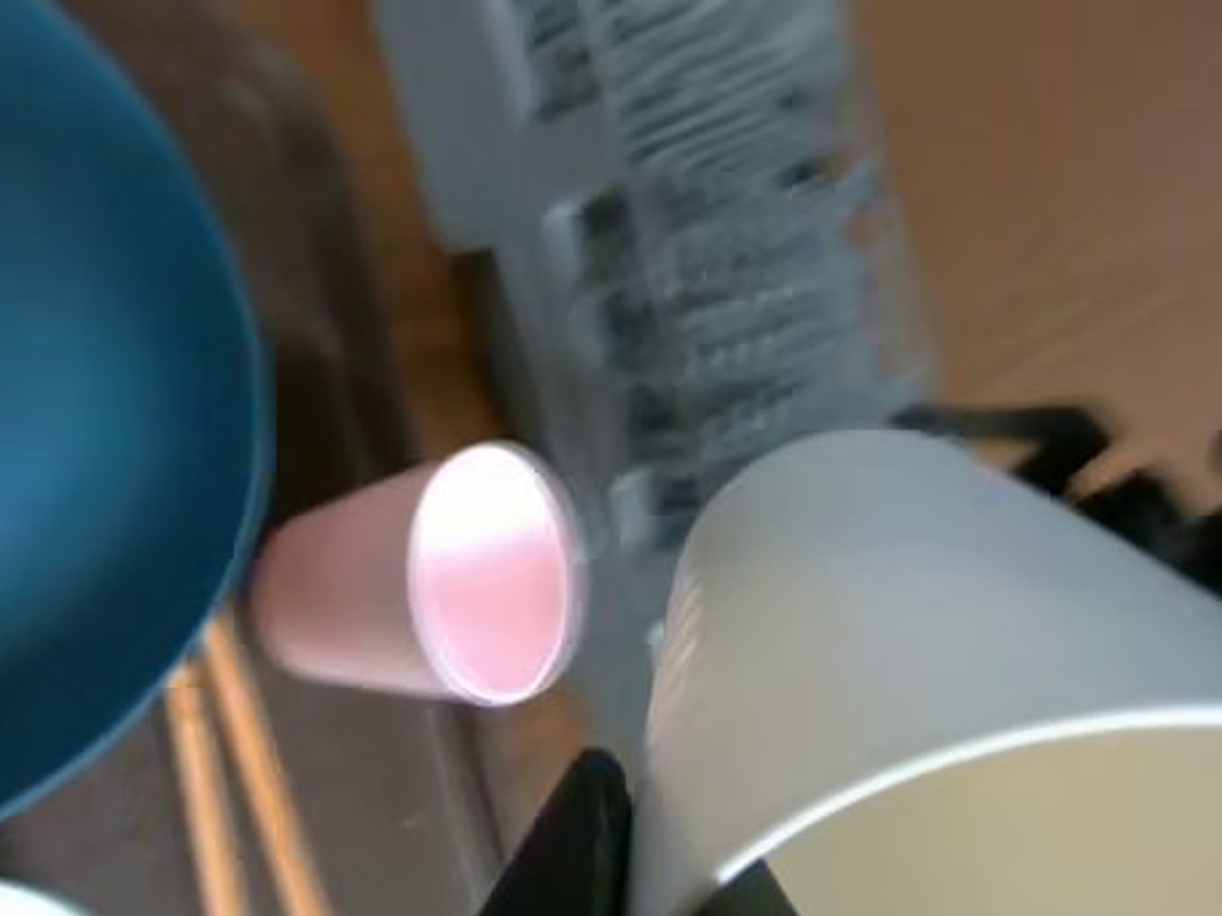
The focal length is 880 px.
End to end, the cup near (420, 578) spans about 106 mm.
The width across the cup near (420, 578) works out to 66 mm.
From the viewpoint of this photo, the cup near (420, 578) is 234 mm away.
